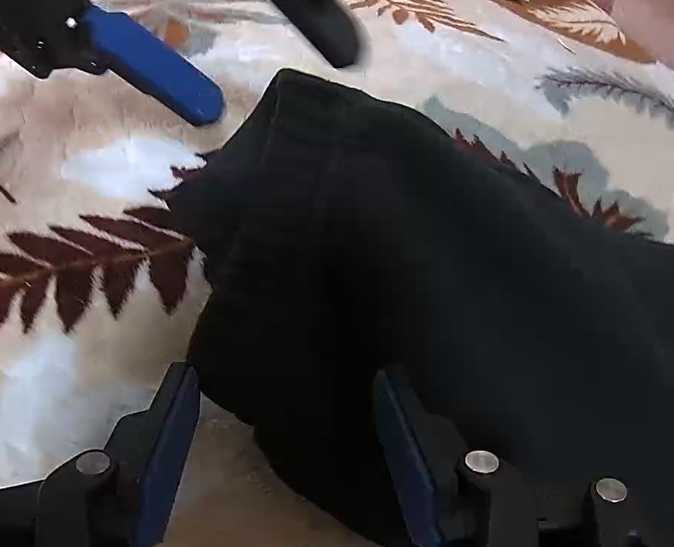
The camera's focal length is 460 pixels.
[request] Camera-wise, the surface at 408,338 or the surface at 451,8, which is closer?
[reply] the surface at 408,338
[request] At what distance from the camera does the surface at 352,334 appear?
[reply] 13.1 cm
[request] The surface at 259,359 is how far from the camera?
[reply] 13.2 cm
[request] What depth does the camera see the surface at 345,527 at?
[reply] 12.3 cm
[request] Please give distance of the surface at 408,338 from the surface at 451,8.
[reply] 28.8 cm
